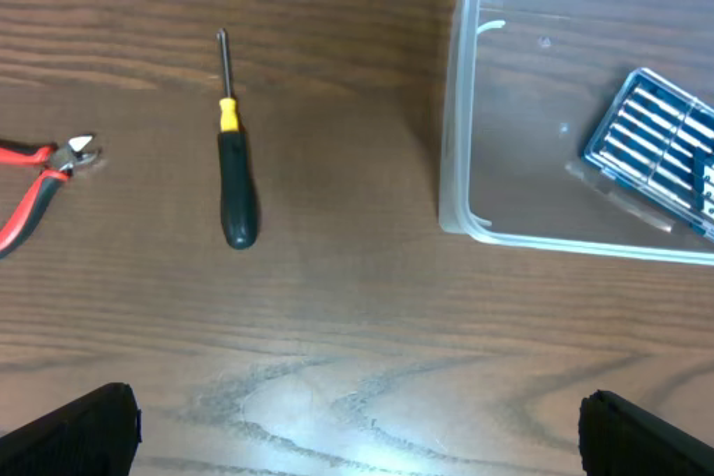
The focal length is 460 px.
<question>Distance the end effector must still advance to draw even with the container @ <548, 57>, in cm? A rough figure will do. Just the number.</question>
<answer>28</answer>
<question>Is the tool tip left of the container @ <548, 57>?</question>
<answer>Yes.</answer>
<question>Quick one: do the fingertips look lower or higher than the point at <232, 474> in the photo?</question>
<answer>Higher.</answer>
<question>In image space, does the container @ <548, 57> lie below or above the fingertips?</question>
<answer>Above.</answer>
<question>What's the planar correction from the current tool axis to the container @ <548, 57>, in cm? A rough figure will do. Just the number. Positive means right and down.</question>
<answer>(13, -6)</answer>
